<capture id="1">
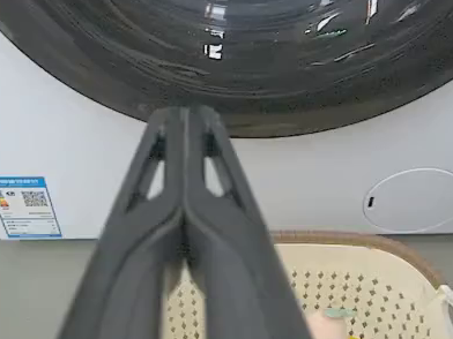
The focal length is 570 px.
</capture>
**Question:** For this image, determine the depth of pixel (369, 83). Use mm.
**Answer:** 473 millimetres

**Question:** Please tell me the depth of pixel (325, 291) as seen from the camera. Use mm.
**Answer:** 564 millimetres

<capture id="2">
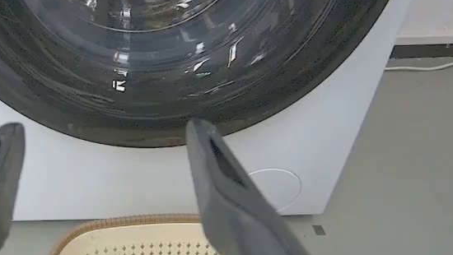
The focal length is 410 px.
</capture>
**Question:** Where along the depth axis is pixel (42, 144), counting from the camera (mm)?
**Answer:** 521 millimetres

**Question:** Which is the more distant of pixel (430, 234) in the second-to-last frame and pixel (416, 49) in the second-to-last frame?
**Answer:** Pixel (430, 234) in the second-to-last frame

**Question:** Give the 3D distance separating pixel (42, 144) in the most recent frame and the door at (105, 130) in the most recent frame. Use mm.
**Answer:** 115 millimetres

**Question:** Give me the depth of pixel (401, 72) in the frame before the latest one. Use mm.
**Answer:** 466 millimetres

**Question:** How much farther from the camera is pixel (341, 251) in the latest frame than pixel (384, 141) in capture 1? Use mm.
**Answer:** 141 millimetres

